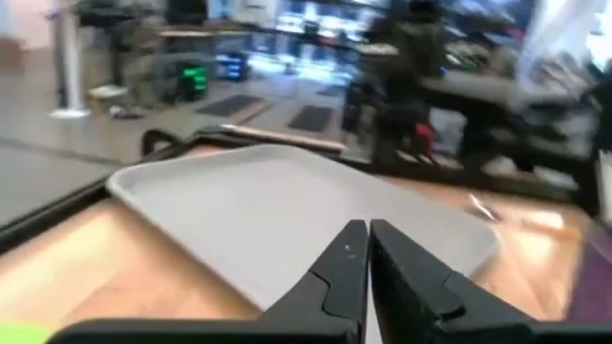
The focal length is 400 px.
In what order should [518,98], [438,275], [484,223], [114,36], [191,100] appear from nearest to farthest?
1. [438,275]
2. [484,223]
3. [518,98]
4. [114,36]
5. [191,100]

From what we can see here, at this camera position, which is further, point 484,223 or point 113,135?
point 113,135

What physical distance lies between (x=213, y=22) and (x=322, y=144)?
17.717 ft

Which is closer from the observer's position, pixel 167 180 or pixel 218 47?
pixel 167 180

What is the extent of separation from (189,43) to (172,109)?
127.4 cm

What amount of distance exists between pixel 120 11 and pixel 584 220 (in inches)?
182.75

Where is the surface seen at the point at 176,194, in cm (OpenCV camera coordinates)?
(-18.3, 3.2, 57.7)

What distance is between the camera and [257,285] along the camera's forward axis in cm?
40.2

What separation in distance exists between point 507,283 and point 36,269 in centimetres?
49.4

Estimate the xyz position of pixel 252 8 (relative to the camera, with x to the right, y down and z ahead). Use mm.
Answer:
(-746, -2318, 5695)

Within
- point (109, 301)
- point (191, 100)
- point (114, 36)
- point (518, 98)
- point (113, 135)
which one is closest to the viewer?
point (109, 301)

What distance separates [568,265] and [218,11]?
5.901 meters

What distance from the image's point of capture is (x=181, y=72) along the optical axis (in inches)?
198.41

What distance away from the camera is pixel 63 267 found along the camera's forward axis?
0.397m

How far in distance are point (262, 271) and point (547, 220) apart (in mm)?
494

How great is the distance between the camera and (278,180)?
26.42 inches

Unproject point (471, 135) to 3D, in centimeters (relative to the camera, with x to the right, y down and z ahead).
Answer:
(41.9, -9.2, 98.9)

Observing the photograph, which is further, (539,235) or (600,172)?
(600,172)

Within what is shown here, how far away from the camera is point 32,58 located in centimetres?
523.1

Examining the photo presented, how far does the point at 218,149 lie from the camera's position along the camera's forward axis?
79.5cm

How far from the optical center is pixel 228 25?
18.872 feet

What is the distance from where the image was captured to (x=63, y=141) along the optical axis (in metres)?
3.265

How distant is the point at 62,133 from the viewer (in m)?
3.447
